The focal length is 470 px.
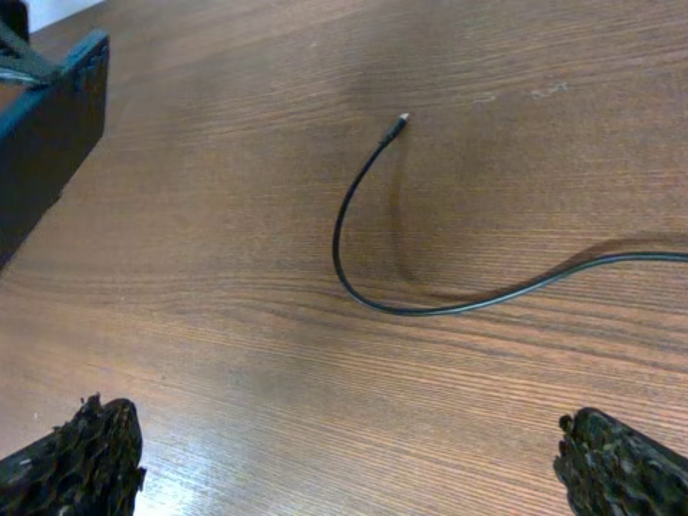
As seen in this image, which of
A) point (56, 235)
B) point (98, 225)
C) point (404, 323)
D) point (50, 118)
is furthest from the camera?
point (56, 235)

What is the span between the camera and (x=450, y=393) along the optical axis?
278mm

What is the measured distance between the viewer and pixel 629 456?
74 millimetres

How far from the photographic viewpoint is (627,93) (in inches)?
10.61

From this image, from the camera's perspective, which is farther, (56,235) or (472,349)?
(56,235)

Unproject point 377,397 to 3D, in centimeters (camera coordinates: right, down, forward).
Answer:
(2.2, 9.1, 30.2)

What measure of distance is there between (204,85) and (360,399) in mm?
368

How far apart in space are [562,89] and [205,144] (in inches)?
12.86

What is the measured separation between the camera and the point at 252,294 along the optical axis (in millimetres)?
381

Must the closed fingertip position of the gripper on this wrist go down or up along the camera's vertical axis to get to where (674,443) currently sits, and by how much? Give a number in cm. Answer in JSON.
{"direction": "down", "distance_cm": 5.5}

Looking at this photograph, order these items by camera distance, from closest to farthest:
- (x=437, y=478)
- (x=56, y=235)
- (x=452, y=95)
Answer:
1. (x=437, y=478)
2. (x=452, y=95)
3. (x=56, y=235)

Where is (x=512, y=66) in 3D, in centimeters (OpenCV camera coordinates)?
(11.6, -13.1, 31.4)

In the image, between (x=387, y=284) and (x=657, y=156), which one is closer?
(x=657, y=156)

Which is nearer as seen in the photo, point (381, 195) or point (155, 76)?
point (381, 195)

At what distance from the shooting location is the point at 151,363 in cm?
42.2

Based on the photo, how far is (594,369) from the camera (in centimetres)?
24.2

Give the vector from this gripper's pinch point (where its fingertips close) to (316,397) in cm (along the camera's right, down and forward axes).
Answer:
(-2.2, 6.3, 23.0)

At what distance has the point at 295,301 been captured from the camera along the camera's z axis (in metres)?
0.356

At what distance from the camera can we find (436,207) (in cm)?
31.5

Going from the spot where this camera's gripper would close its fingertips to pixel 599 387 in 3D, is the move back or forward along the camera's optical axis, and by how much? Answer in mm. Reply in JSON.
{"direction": "forward", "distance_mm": 144}

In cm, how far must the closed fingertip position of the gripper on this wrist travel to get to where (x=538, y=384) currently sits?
19.4

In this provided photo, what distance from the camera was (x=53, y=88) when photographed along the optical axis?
238mm

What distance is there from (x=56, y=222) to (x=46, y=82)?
401mm

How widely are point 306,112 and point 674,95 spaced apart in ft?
0.879

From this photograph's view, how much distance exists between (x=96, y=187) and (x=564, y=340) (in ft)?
1.718

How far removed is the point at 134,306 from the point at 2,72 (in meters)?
0.274

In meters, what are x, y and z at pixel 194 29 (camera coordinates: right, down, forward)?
(-0.171, -0.262, 0.535)
